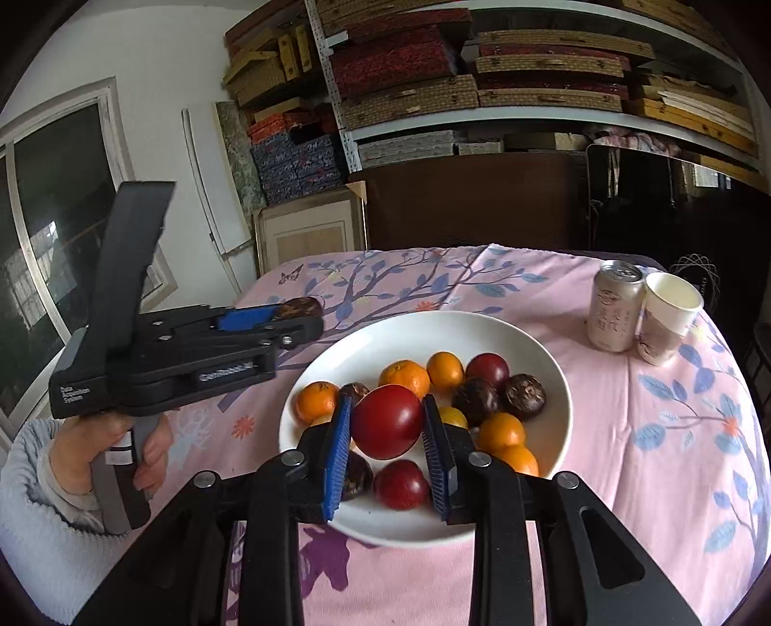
The distance between the lens and the can is 23.1 cm.
The width across the red tomato at x=386, y=422 works out to 3.0 cm.
From where the picture was taken, the white plate is about 33.1 cm away.
From where the picture was taken, the red tomato at x=386, y=422 is about 10.8 cm away.
